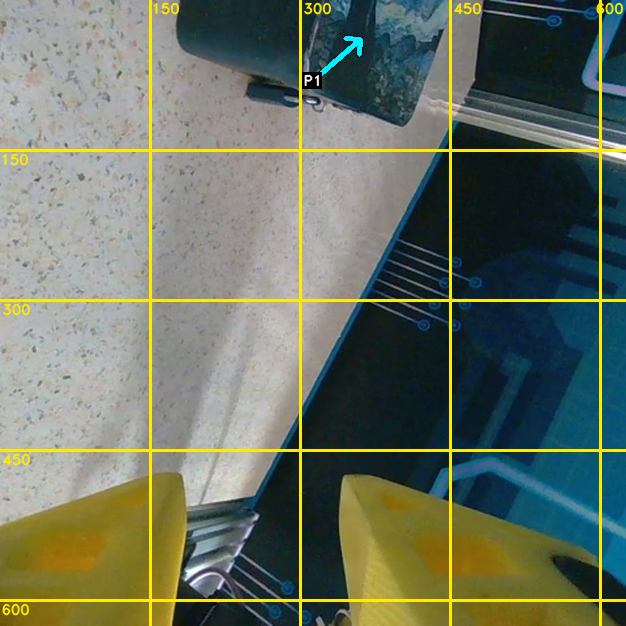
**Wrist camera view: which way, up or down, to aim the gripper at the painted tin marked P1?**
up

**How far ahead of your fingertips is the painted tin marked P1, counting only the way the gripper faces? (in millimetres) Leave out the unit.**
205

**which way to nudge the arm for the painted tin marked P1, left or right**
right

